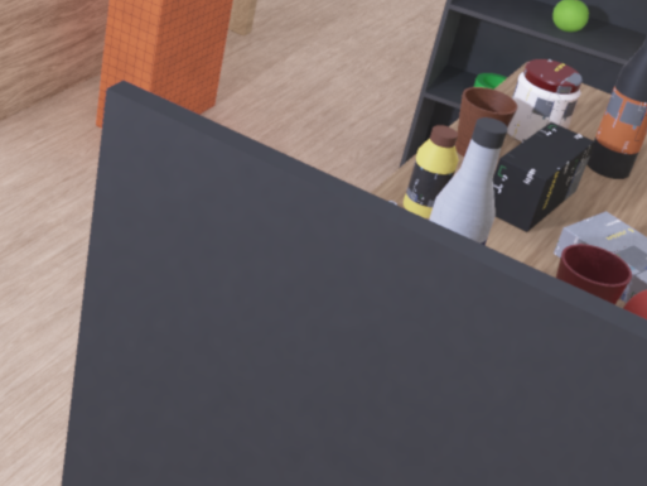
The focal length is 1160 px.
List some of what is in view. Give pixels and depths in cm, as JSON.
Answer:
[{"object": "jar", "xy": [544, 97], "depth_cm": 156.8}, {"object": "box", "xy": [539, 174], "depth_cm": 138.5}, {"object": "bottle", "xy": [635, 100], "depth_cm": 152.1}]

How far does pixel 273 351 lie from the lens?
83.2 cm

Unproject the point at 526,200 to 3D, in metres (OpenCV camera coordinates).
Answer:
(0.240, -0.051, 1.402)

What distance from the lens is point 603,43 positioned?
283.5 cm

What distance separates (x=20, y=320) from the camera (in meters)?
2.32

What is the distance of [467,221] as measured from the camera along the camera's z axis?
1133 mm

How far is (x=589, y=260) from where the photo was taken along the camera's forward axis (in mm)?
1242

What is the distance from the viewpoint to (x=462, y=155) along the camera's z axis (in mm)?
1551

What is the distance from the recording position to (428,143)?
137.0 centimetres

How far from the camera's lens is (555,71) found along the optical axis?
159.2 centimetres

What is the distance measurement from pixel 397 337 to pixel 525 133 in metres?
0.88

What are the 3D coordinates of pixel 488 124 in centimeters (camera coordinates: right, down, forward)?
(15.5, -11.2, 110.9)
